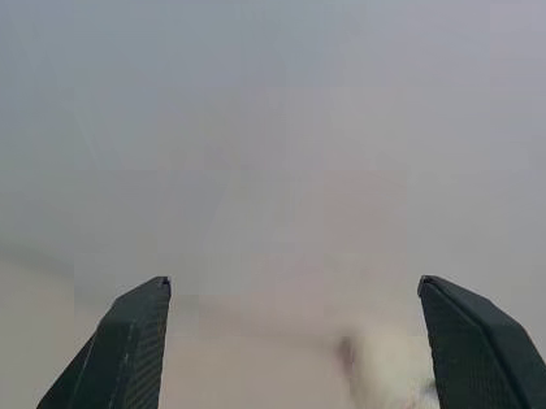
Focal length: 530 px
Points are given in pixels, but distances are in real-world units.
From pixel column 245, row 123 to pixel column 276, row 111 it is 0.051 m.
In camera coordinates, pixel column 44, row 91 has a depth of 0.769 m.
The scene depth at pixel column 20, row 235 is 0.833 m.
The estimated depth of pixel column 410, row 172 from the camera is 0.865 m.
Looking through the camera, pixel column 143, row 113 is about 0.791 m away.
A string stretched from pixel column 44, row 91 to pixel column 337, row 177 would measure 0.464 m.
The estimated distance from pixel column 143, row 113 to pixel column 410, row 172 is 0.429 m.
